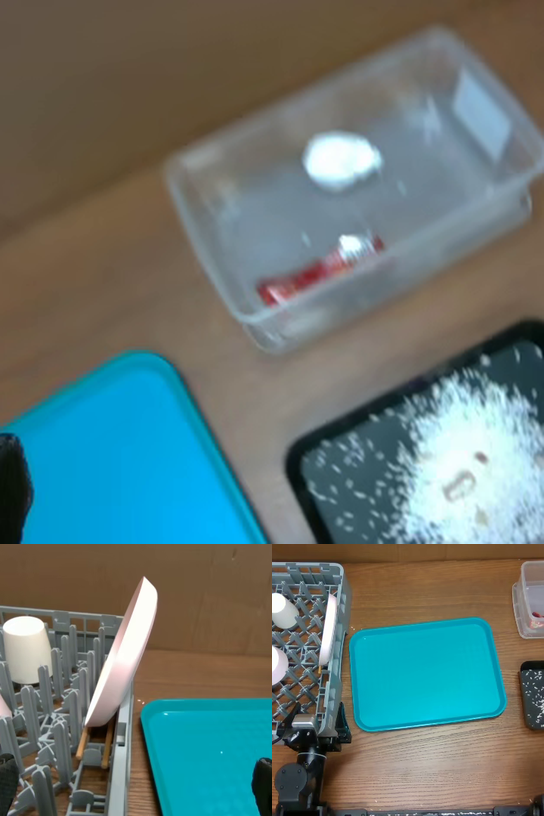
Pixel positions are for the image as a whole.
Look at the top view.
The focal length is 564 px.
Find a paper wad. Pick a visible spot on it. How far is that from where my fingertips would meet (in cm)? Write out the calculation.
Where the fingertips would meet: at (292, 467), depth ≈ 9.5 cm
Paper wad: at (340, 158), depth ≈ 60.1 cm
Forward = object depth - fingertip depth = 60.1 - 9.5 = 50.6 cm
Right of the fingertips ≈ 5.1 cm
Down from the fingertips ≈ -14.4 cm
Straight-line distance = √(forward² + right² + down²) = √(50.6² + 5.1² + (-14.4)²) = 52.9 cm
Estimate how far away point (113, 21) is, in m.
0.499
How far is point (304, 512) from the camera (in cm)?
50.1
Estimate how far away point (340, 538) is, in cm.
48.8
